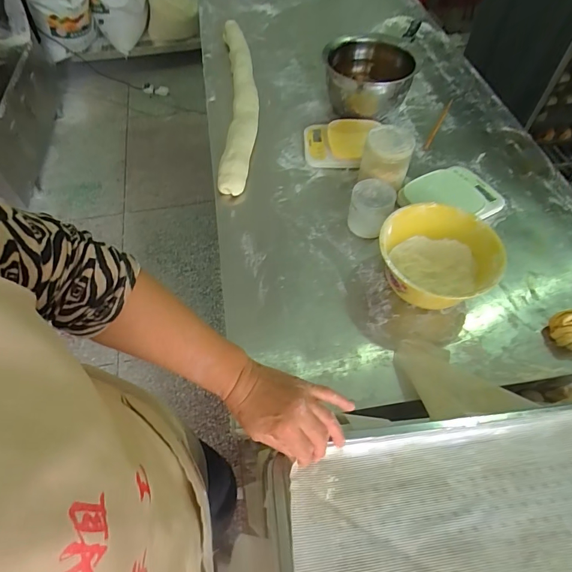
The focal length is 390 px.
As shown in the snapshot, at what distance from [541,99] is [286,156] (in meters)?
1.216

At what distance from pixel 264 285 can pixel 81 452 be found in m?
0.551

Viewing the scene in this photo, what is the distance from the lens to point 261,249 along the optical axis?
2.607 feet

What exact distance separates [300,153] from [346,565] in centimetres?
79.6

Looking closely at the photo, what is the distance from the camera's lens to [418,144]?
958mm

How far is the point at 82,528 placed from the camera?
6.75 inches

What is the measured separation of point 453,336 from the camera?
679 millimetres

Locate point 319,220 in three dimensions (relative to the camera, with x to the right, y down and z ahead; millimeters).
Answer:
(69, -135, 815)

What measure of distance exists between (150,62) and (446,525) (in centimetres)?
264.0

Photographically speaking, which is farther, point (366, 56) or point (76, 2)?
point (76, 2)

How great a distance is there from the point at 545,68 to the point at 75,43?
229.6 centimetres

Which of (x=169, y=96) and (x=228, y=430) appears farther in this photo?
(x=169, y=96)

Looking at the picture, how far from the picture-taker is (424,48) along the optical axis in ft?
4.043

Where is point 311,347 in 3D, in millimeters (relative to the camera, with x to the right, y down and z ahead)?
(44, 105, 675)

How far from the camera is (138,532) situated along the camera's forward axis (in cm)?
22.0

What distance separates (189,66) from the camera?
231.4 cm

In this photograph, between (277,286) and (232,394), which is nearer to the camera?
(232,394)

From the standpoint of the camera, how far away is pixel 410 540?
449 millimetres

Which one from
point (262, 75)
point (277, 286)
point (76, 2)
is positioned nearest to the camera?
point (277, 286)

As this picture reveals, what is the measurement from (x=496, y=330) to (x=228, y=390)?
497mm

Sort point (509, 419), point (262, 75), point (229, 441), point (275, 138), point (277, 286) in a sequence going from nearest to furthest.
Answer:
point (509, 419) < point (277, 286) < point (275, 138) < point (262, 75) < point (229, 441)

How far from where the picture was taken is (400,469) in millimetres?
490

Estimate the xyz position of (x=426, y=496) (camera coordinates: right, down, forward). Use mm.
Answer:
(169, 253, 473)
